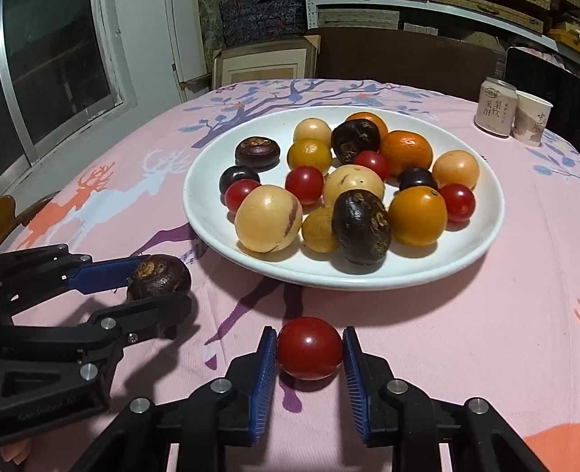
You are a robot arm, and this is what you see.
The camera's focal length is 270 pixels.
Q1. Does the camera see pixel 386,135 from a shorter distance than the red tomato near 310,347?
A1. No.

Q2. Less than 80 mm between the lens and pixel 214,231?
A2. No.

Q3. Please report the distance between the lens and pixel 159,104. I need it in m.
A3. 1.258 m.

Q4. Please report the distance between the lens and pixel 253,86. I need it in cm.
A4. 58.4 cm.

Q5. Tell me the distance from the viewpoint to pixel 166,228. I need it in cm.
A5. 22.2 cm.

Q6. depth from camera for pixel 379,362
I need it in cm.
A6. 9.0 cm.

